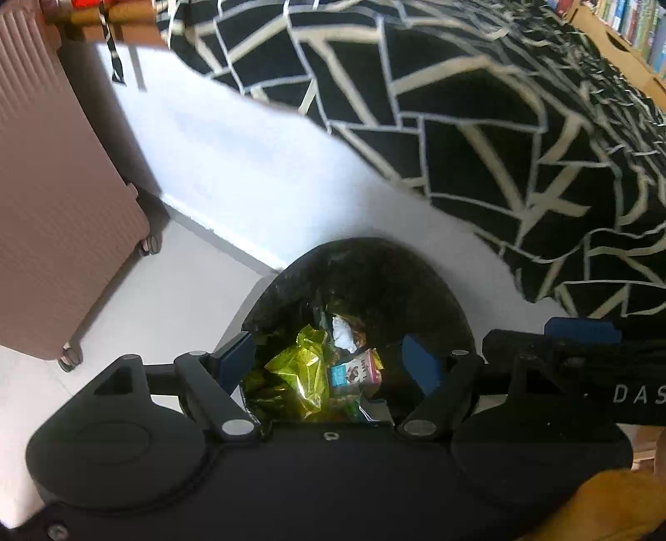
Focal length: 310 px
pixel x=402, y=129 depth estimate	22.1 cm
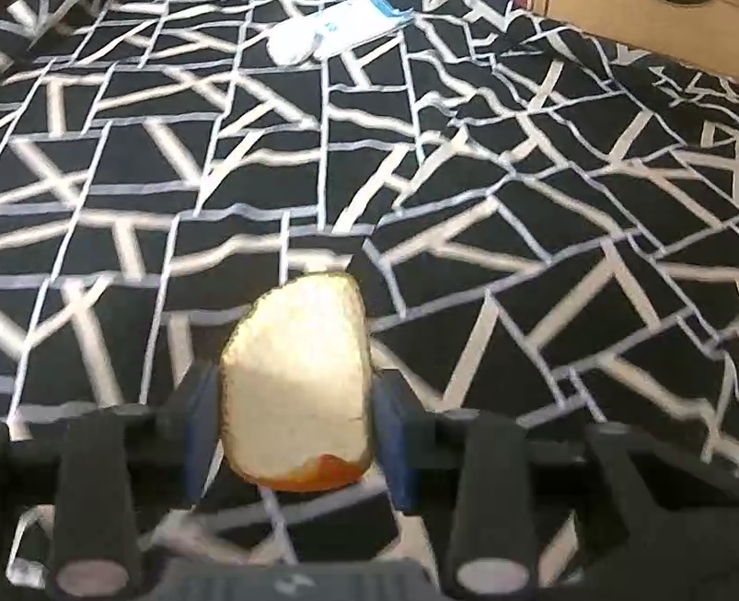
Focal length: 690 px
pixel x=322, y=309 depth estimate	15.7 cm
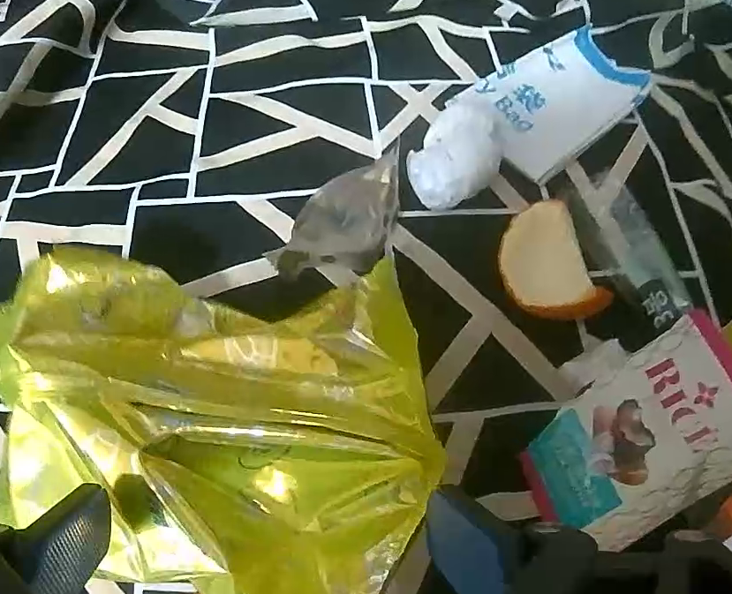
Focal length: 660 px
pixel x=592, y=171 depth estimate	30.5 cm
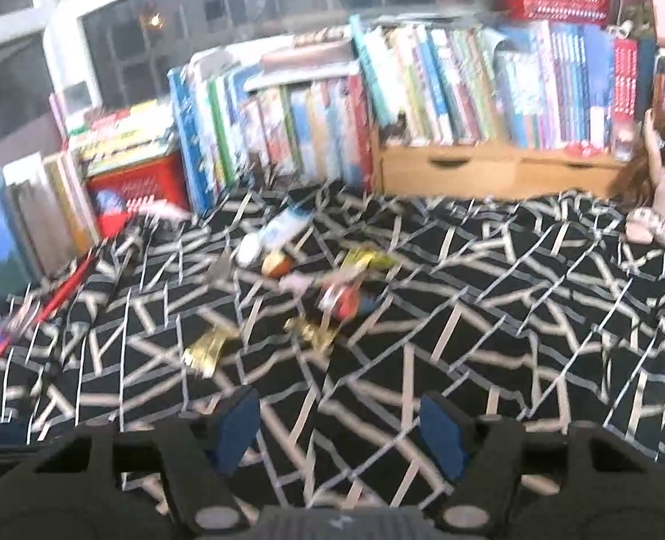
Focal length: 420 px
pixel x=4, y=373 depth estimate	43.3 cm
